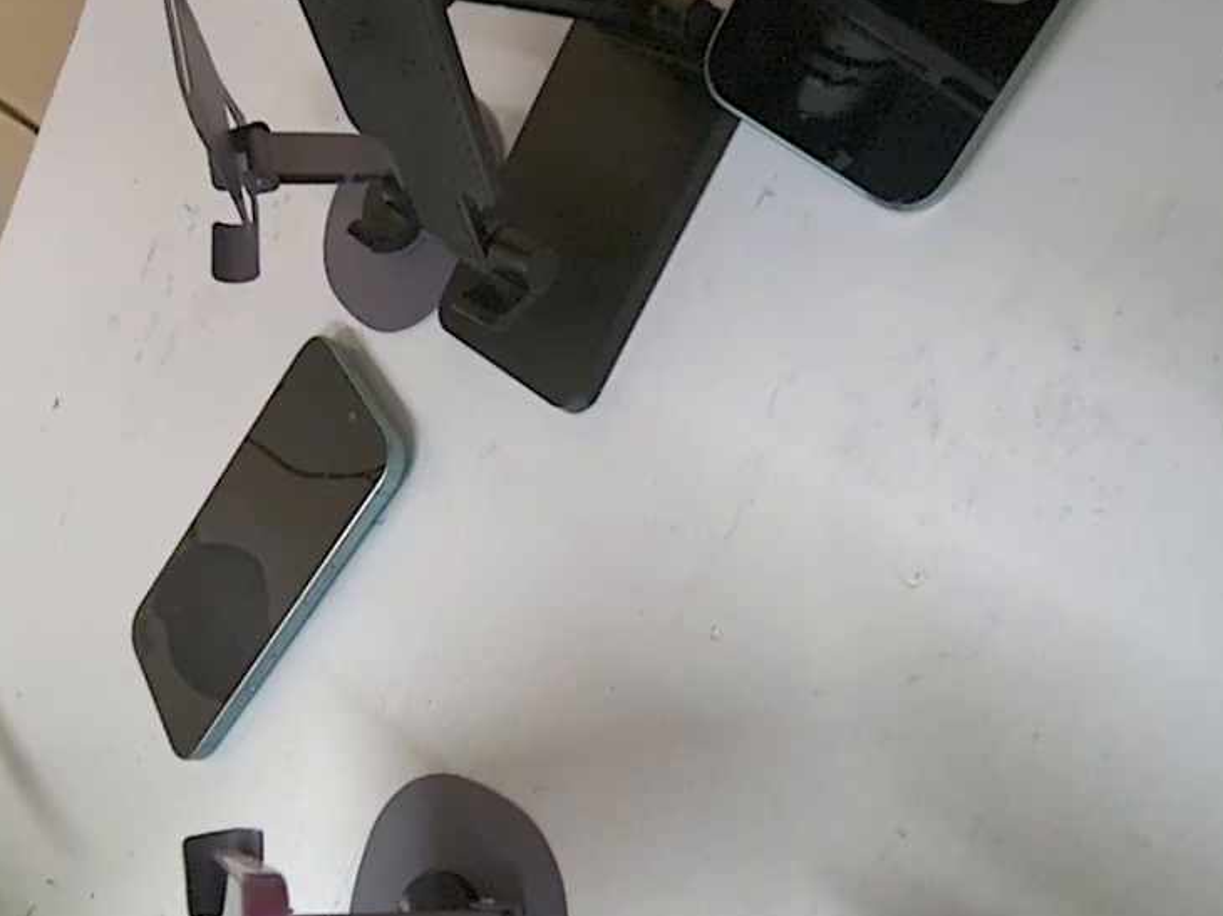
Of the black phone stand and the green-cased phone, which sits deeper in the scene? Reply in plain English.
Of the black phone stand and the green-cased phone, the one sitting further away is the green-cased phone.
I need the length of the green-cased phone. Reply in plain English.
The longest side of the green-cased phone is approximately 15.0 cm.
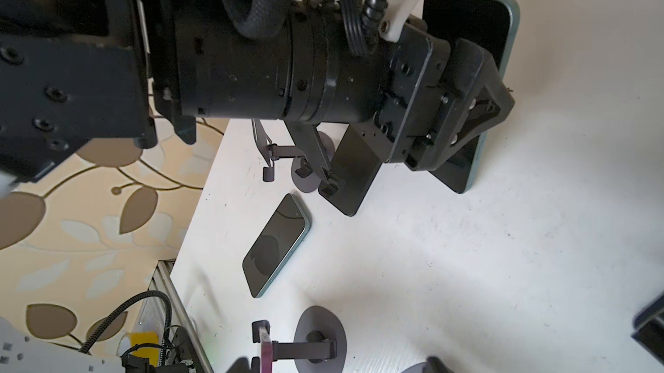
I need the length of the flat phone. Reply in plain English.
The longest side of the flat phone is approximately 14.8 cm.
